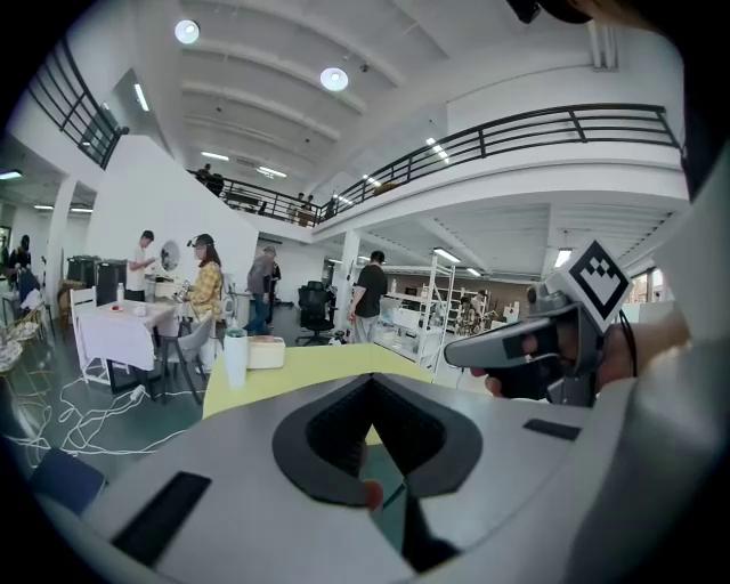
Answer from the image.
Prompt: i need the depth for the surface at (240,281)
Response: 10.0 feet

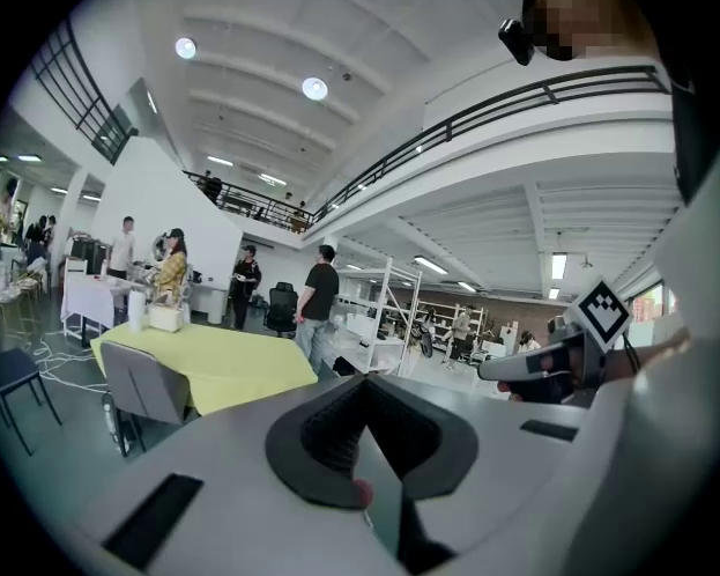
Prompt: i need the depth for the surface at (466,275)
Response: 14.7 feet

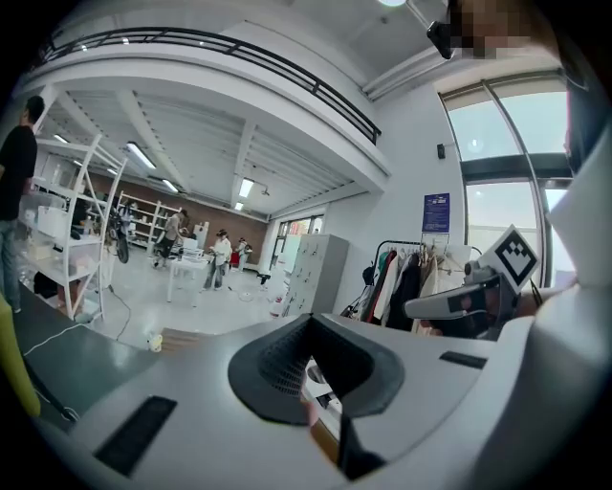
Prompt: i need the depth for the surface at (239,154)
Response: 6.3 feet

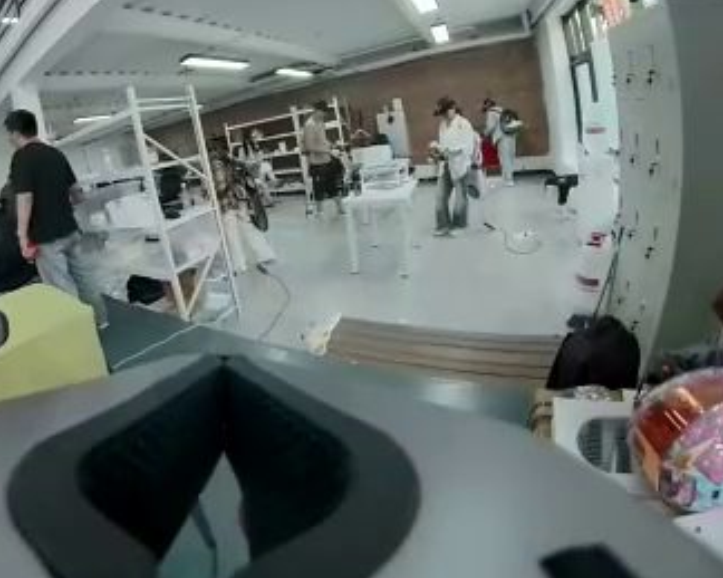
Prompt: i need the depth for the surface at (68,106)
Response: 11.5 feet

